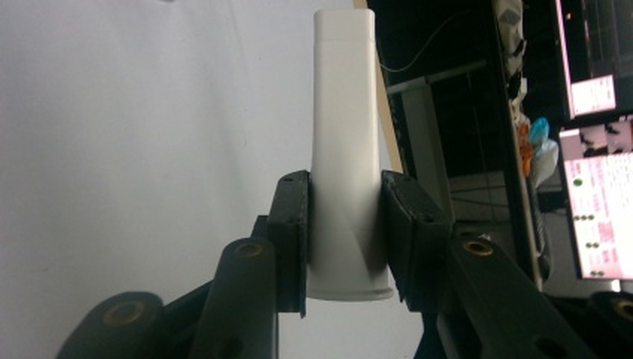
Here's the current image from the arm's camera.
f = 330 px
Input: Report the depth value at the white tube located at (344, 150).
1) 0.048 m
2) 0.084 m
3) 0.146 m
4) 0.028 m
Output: 2)
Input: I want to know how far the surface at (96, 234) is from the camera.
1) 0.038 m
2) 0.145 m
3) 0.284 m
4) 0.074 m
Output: 2)
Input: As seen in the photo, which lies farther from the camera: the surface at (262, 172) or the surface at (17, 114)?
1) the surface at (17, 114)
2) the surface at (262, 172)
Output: 2)
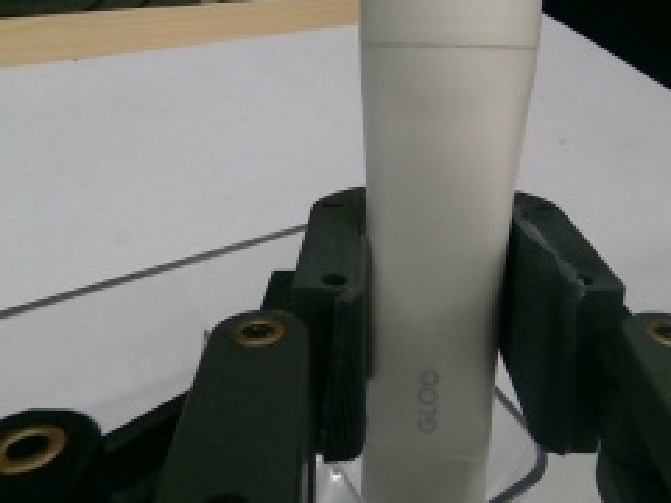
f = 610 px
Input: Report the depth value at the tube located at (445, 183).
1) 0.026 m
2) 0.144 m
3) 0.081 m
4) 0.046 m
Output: 3)
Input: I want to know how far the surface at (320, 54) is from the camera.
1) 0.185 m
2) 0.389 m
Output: 2)
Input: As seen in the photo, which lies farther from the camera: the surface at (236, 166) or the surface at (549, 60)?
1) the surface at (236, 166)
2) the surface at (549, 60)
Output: 2)
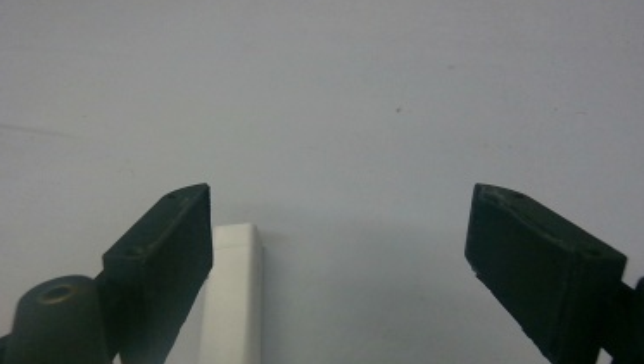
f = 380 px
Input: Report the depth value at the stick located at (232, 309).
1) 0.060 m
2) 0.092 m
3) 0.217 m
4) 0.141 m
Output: 4)
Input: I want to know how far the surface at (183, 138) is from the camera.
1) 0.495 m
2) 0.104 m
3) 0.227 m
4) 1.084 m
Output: 3)
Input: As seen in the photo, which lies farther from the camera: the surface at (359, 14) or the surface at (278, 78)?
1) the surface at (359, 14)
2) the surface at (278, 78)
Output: 1)
